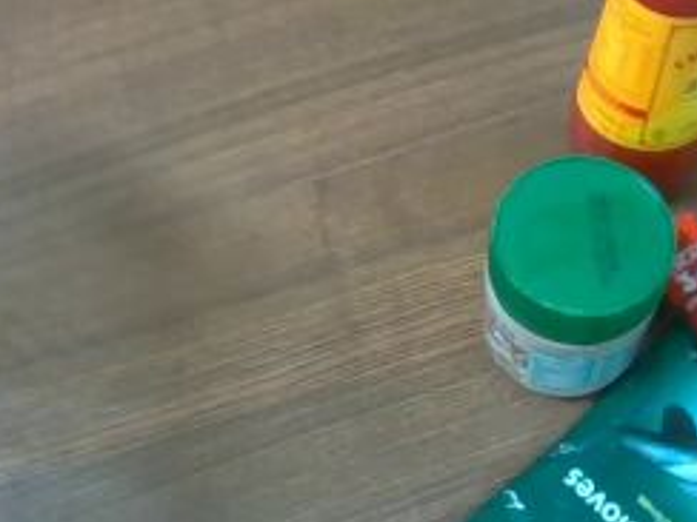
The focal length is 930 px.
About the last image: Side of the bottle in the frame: right.
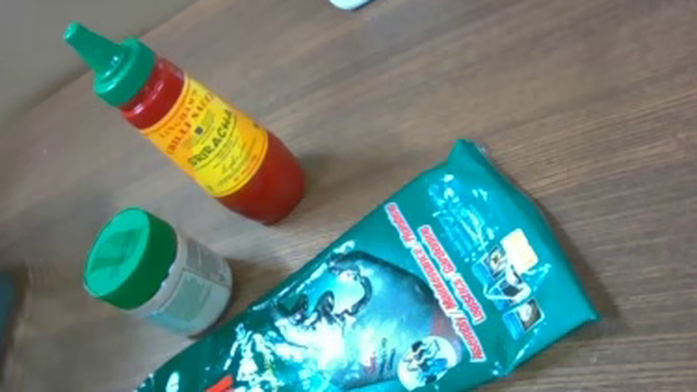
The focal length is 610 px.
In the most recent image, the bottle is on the left.
